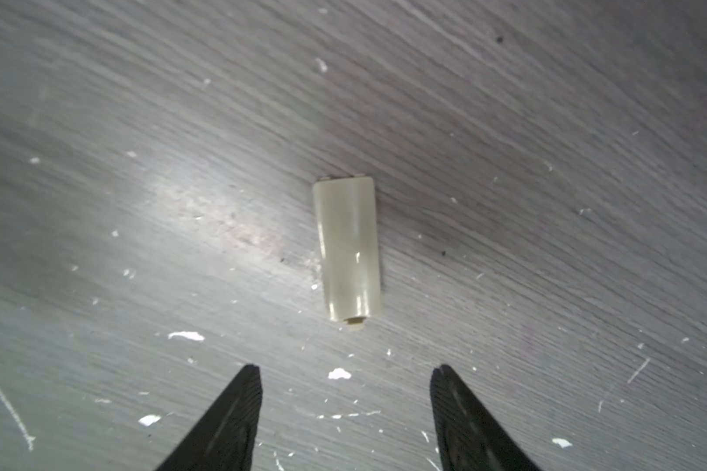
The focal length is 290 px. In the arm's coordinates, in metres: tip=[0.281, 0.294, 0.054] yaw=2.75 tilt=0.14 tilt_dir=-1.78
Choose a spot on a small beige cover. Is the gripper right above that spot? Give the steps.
Small beige cover: pixel (346, 250)
Where the gripper would land: (347, 300)
Gap right in the picture: about 0.000 m
Gap up in the picture: about 0.024 m
Picture right, in the arm's axes = (cos(yaw), sin(yaw)) = (cos(2.75), sin(2.75)) = (-0.924, 0.382)
Picture up, in the arm's axes = (-sin(yaw), cos(yaw)) = (-0.382, -0.924)
Move = gap right * picture right + gap up * picture up = 0.000 * (-0.924, 0.382) + 0.024 * (-0.382, -0.924) = (-0.009, -0.022) m
Goal = tip + move = (0.281, 0.294) + (-0.009, -0.022) = (0.272, 0.272) m
Distance to move = sqrt((-0.009)^2 + (-0.022)^2) = 0.024 m
Lined up (within 0.02 m)? 0.024 >= 0.02, so no
